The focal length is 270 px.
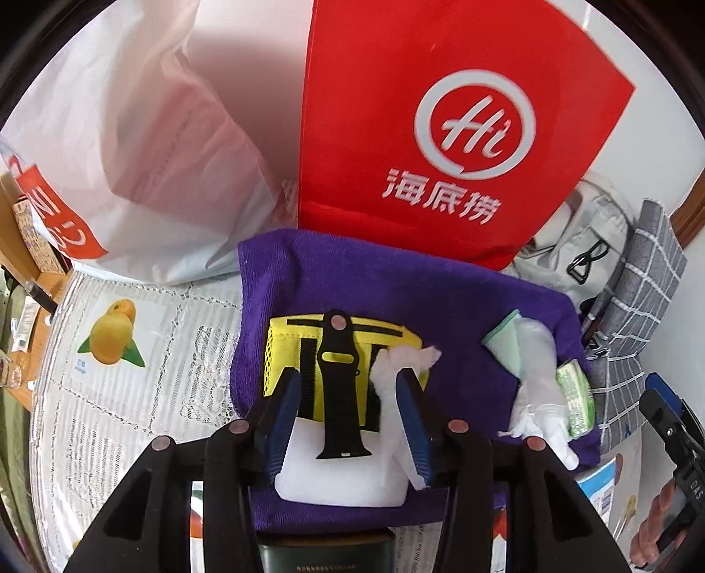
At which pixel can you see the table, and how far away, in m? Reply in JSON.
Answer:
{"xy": [145, 388], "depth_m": 0.166}

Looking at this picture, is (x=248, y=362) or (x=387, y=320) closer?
(x=248, y=362)

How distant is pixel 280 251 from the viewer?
201 mm

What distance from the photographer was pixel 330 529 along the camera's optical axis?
0.118 m

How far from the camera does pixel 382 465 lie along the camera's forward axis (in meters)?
0.137

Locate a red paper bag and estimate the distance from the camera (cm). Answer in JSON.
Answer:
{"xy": [446, 132], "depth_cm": 14.1}

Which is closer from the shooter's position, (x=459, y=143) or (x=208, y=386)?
(x=459, y=143)

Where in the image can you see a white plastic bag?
(131, 145)

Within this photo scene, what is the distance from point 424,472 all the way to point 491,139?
0.190m

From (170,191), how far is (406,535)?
0.286m

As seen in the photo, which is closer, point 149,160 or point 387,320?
point 149,160

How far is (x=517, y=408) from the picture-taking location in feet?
0.646

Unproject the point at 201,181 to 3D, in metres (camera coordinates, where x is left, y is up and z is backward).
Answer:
(0.091, 0.078, -0.138)

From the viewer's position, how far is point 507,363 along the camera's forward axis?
221mm

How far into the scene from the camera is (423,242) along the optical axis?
0.768 ft

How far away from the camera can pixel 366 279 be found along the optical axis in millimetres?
227

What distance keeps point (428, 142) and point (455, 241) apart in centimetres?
10.4

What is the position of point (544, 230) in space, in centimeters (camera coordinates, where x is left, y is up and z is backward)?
(-21.6, 8.3, -23.3)

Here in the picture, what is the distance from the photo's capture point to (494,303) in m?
0.250

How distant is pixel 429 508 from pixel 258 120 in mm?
378
